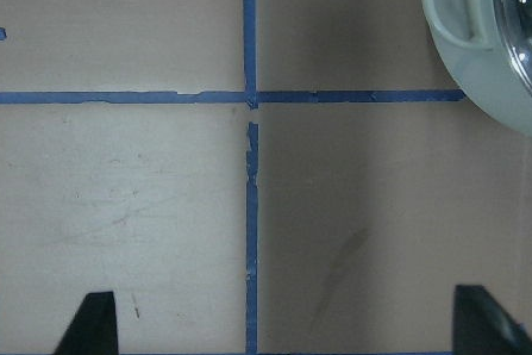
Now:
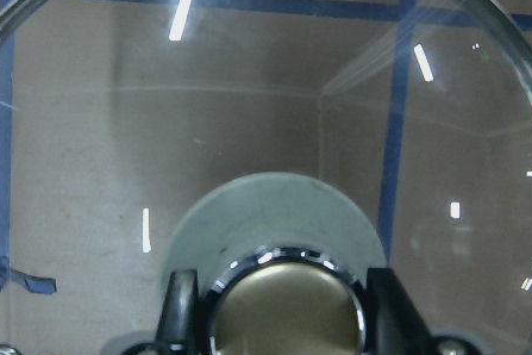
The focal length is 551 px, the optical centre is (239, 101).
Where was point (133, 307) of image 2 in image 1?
[66, 47]
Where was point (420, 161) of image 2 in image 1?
out of view
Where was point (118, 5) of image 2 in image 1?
out of view
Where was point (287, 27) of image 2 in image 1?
out of view
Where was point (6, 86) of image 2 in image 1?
out of view
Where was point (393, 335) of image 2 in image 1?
on the gripper
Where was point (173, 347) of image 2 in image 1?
on the gripper
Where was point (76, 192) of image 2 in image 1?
out of view
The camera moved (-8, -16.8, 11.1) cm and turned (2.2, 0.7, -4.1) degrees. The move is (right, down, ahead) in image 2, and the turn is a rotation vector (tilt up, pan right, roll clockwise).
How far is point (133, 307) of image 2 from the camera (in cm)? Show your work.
Match in image 1: (66, 47)
Lens distortion: small
With the camera's turn undone = (66, 47) rotated by (-2.2, -0.7, 4.1) degrees = (63, 56)
Parallax in y = 56 - 307 = -251 px
Pixels from centre = 56 - 101 = -45 px
Depth = (focal length * move down - pixels from centre * move ahead) / parallax = (551 * (-16.8) - (-45) * 11.1) / (-251) = (-9256.8 - (-499.5)) / (-251) = -8757.3 / (-251) = 34.9 cm
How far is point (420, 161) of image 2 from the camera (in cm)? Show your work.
Match in image 1: out of view, so can't triangulate
Estimated depth ≈ 34.0 cm
